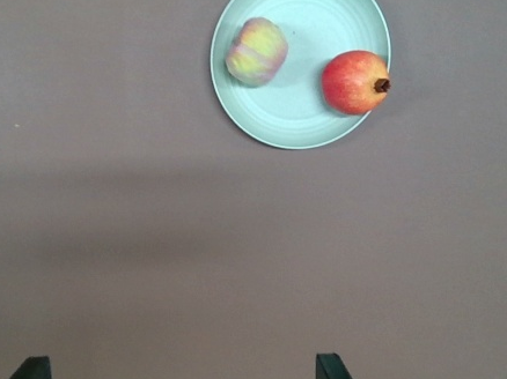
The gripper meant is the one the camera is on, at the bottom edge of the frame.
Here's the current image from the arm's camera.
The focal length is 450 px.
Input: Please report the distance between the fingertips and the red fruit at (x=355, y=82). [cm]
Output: 43.3
